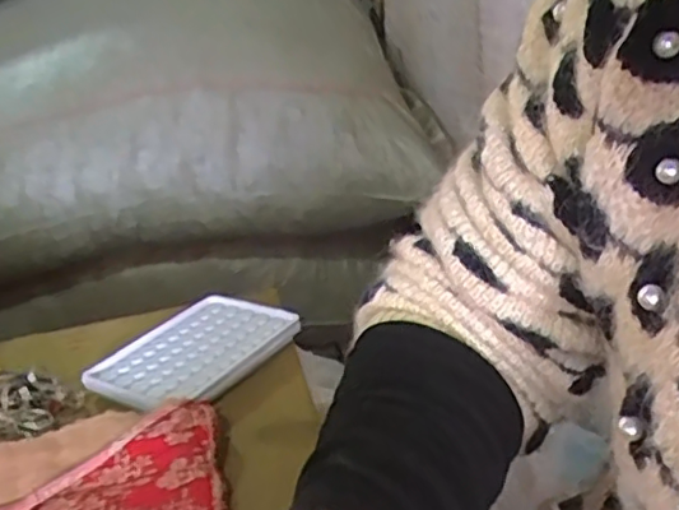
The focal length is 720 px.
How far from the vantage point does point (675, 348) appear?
0.667 feet

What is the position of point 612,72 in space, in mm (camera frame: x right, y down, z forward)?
(85, -57, 220)

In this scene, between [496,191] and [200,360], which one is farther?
[200,360]

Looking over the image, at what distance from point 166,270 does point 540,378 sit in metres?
1.10

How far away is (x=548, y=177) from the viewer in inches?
10.65

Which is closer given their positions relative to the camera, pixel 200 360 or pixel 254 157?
pixel 200 360

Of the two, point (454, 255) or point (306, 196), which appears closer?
point (454, 255)

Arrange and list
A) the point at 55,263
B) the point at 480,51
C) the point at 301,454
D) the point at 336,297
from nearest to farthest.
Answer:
the point at 301,454 < the point at 55,263 < the point at 480,51 < the point at 336,297

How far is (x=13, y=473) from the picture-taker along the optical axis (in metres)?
0.40

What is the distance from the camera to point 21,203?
3.508ft

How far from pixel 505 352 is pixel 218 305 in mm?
314

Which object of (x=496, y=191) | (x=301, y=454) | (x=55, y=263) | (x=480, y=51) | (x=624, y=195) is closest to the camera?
(x=624, y=195)

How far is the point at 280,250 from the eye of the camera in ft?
4.65

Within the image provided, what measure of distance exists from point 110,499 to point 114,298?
0.98m

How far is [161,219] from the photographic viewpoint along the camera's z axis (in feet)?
4.05

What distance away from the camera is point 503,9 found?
1301 millimetres

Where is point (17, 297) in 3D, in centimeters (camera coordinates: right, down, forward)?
(-54.1, 7.2, 124.2)

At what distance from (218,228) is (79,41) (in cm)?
37.6

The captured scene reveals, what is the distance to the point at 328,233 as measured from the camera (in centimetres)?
139.1

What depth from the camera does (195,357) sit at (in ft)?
1.69

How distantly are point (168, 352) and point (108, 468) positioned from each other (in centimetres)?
12.3

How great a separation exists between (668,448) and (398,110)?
1.25 metres

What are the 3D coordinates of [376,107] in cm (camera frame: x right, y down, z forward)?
(7.0, -27.9, 136.9)
